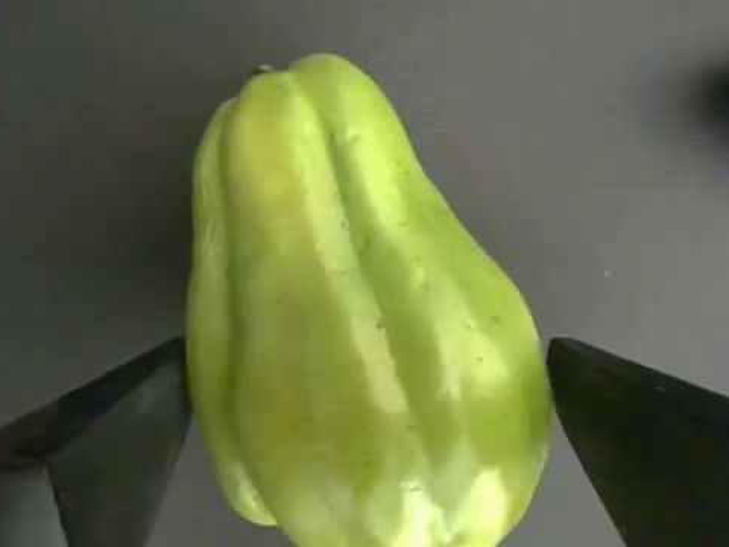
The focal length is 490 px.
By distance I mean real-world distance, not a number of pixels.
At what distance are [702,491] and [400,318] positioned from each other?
49 millimetres

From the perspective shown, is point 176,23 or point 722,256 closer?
point 176,23

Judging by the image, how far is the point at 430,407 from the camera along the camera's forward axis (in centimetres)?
8.2

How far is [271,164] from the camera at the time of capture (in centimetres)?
8.5

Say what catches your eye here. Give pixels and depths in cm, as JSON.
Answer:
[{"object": "green pepper", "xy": [348, 289], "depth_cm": 8.3}]

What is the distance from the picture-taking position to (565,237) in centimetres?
14.1

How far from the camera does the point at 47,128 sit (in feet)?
0.367

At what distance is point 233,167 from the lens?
8.8cm

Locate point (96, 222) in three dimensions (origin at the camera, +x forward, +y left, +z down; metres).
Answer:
(0.119, 0.068, -0.013)

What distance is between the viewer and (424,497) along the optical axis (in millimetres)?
82

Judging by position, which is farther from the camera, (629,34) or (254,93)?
(629,34)

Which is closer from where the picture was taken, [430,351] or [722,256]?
[430,351]

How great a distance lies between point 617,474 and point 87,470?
8.6cm

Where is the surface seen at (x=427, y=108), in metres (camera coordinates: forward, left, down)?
(0.126, -0.016, -0.042)

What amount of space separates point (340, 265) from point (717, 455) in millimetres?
59

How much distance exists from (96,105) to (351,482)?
0.102 m

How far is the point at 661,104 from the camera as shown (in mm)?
136

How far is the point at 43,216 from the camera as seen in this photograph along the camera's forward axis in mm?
116
